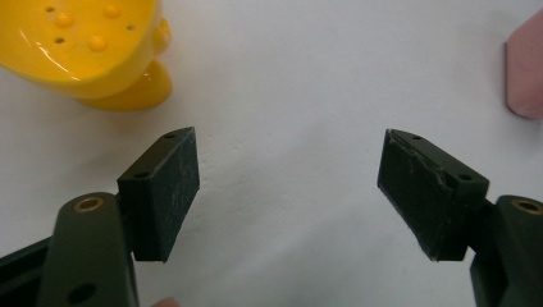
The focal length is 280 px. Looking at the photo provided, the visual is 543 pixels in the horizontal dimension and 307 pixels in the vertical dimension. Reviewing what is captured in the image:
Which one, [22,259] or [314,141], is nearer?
[22,259]

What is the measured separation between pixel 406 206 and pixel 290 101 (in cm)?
9.1

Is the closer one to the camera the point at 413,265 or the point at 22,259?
the point at 22,259

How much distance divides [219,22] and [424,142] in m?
0.144

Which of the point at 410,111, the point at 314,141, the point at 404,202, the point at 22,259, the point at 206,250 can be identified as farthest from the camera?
the point at 410,111

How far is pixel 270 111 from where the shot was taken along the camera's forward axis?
0.156 metres

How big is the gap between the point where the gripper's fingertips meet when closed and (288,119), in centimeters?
5.1

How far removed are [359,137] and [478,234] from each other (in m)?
0.092

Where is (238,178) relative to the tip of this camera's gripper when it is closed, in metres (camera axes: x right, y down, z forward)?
(-0.021, 0.017, 0.031)

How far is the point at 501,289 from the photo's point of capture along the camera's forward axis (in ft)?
0.206

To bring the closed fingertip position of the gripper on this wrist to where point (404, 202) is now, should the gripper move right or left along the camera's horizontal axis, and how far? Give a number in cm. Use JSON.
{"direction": "right", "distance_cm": 4.0}

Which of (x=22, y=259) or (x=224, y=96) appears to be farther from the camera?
(x=224, y=96)

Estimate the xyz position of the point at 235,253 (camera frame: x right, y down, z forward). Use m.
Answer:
(-0.016, 0.045, 0.124)

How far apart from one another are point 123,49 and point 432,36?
20.8 cm

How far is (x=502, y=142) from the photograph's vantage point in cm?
17.6

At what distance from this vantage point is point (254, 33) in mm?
178

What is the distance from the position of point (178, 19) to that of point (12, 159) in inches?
4.51

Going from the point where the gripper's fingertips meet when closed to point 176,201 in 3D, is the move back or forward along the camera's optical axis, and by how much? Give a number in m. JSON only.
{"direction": "back", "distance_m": 0.021}

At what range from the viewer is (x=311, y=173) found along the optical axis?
5.73 inches

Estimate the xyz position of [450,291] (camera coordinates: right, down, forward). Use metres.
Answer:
(0.086, 0.066, 0.133)

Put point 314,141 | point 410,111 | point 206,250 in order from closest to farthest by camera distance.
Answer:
point 206,250 < point 314,141 < point 410,111

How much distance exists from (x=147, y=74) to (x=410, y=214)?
13.1 cm

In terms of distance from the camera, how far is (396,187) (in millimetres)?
97

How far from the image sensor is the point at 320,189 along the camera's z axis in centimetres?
14.3

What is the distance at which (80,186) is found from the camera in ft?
0.410

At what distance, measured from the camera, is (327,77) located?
17.3 centimetres

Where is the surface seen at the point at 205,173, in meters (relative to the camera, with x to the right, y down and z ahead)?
(-0.032, 0.010, 0.137)
